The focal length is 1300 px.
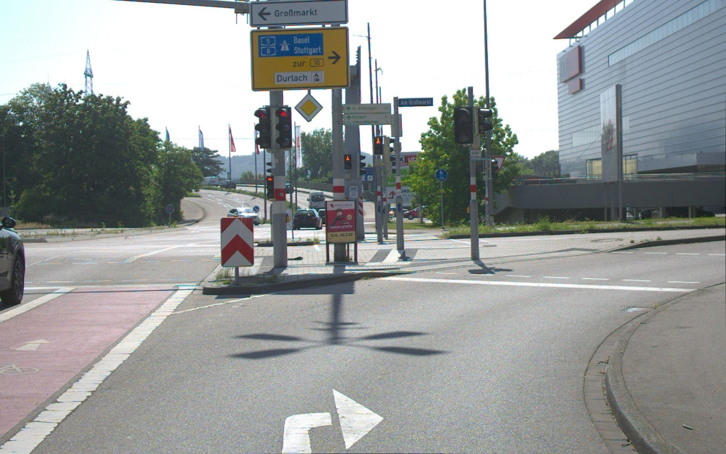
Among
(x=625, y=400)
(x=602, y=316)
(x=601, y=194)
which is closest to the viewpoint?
(x=625, y=400)

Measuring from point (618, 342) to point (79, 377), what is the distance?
5593mm

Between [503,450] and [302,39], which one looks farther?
[302,39]

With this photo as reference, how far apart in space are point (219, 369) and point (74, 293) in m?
9.78

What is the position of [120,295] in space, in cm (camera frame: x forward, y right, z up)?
(2023, -374, -113)

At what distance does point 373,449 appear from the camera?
8187 mm

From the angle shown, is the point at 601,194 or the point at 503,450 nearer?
the point at 503,450

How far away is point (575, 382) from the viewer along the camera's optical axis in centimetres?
1075

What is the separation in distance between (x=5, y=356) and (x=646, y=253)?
17442 mm

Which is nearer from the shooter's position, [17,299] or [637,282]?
[17,299]

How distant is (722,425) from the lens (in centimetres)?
822

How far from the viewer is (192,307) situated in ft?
58.6

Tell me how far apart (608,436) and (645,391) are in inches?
54.1

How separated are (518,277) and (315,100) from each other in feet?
19.3

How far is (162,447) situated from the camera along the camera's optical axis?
26.8 ft

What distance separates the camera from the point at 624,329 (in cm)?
1469

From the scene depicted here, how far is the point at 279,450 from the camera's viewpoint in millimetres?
8126

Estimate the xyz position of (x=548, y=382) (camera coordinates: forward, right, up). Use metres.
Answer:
(10.70, 1.55, -1.31)

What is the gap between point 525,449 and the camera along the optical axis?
810 cm

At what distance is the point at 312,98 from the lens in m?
26.0

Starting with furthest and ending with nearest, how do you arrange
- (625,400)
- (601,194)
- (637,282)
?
(601,194), (637,282), (625,400)

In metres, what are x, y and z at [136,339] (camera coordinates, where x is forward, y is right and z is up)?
(14.16, -2.45, -1.27)

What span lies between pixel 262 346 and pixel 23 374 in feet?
9.21
